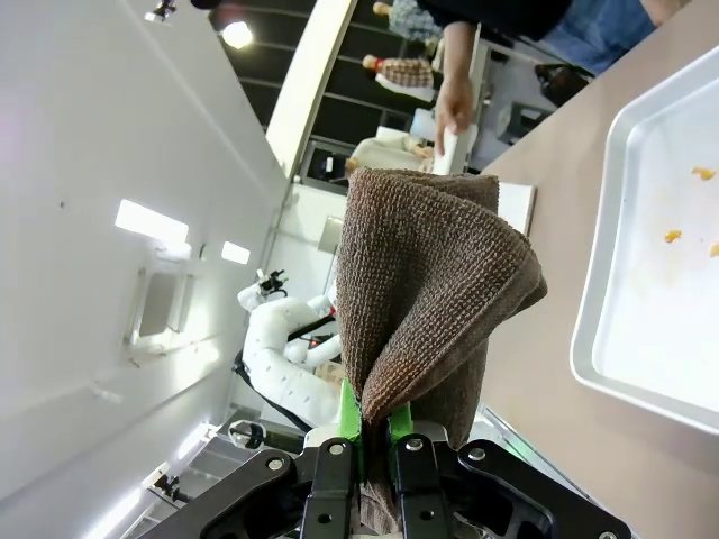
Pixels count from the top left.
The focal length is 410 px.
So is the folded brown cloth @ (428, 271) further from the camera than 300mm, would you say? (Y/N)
N
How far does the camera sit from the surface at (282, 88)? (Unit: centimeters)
563.3
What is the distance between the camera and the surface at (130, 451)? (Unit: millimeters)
2966
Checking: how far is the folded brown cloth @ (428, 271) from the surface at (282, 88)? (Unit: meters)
6.301
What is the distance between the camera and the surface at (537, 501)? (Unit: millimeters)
78
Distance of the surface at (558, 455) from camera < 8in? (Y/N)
N
